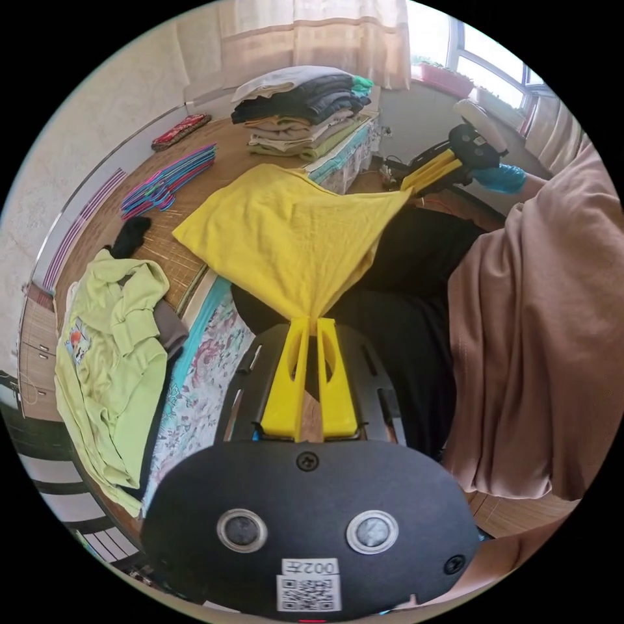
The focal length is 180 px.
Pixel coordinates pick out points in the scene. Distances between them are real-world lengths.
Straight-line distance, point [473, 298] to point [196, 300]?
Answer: 44.7 cm
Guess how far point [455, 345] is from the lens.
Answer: 17.9 cm
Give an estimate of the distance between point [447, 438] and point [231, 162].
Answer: 96.5 cm
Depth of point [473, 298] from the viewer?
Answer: 18.0 cm
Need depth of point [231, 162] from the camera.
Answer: 52.3 cm
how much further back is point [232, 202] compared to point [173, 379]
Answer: 11.1 cm
